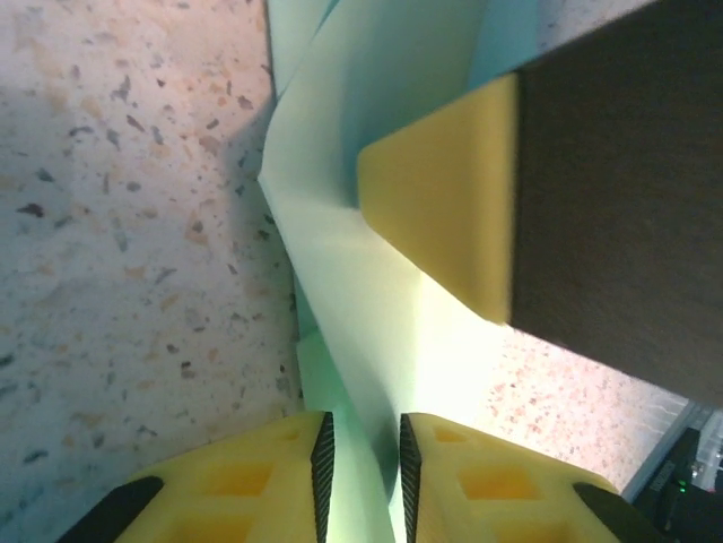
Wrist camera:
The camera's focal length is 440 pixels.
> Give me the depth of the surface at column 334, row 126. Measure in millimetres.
90 millimetres or so.
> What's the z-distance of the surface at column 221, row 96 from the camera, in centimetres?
Roughly 7.5 centimetres.
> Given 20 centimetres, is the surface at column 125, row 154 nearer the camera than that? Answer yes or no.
Yes.
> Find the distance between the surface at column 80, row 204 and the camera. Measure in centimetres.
The depth is 6.4 centimetres.
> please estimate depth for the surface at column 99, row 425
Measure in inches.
Around 2.8 inches.
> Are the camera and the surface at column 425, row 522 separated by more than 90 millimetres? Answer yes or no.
No.
